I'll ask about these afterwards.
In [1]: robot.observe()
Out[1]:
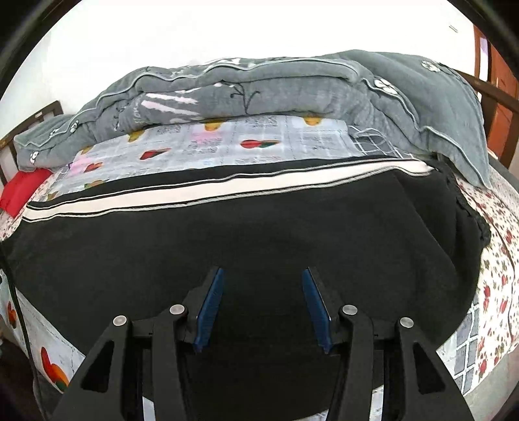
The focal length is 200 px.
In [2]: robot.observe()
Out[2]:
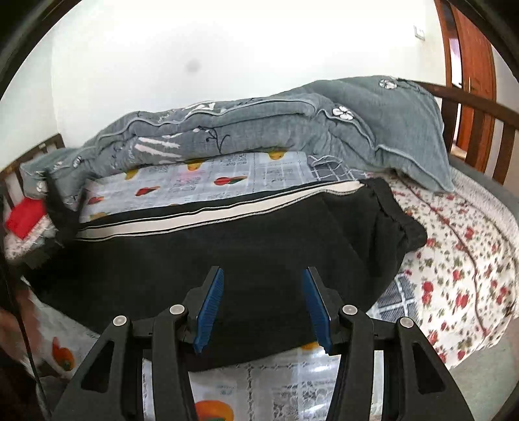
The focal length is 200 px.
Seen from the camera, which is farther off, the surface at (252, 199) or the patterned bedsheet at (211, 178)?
patterned bedsheet at (211, 178)
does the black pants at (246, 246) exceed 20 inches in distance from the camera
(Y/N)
N
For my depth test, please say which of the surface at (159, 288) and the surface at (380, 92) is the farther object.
surface at (380, 92)
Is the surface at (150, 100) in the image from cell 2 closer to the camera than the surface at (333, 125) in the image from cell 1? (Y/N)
N
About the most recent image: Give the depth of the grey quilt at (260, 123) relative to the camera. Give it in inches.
19.3
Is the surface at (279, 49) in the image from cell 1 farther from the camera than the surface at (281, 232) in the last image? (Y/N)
Y
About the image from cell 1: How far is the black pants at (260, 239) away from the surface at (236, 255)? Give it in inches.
1.0
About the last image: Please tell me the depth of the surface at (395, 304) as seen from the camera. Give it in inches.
6.9
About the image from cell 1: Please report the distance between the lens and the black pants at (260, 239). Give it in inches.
7.0
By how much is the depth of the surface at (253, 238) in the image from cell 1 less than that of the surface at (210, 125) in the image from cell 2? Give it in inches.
12.7
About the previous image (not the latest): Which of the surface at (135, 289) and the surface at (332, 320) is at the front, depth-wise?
surface at (332, 320)
